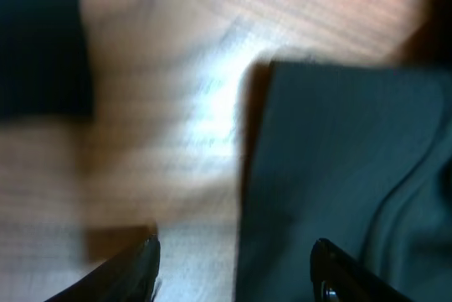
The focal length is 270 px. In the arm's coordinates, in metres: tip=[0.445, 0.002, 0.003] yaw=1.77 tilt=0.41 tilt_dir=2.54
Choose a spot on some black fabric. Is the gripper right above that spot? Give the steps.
Black fabric: at (28, 67)
Where the gripper would land: (224, 231)
Gap right in the picture ~ -0.059 m
Gap up in the picture ~ 0.060 m
Picture right, in the arm's axes = (cos(yaw), sin(yaw)) = (cos(1.77), sin(1.77)) = (-0.198, 0.980)
Picture up, in the arm's axes = (-sin(yaw), cos(yaw)) = (-0.980, -0.198)
Move = gap right * picture right + gap up * picture up = -0.059 * (-0.198, 0.980) + 0.060 * (-0.980, -0.198) = (-0.047, -0.070) m
Target = tip + move = (0.445, 0.002) + (-0.047, -0.070) = (0.398, -0.068) m
Distance to move = sqrt((-0.047)**2 + (-0.070)**2) = 0.084 m
Lined up (within 0.02 m)? 0.084 >= 0.02, so no
